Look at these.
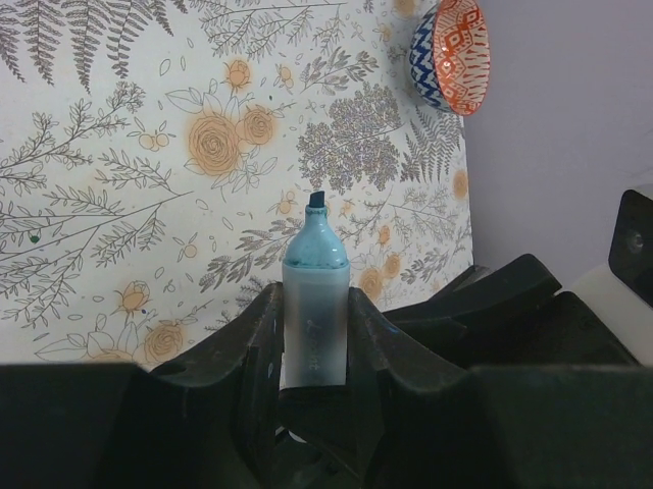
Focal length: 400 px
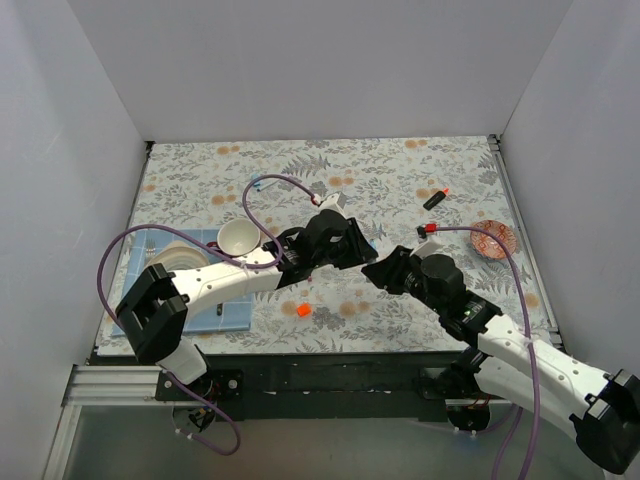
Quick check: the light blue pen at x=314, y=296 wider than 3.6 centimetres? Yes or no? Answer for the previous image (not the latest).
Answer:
No
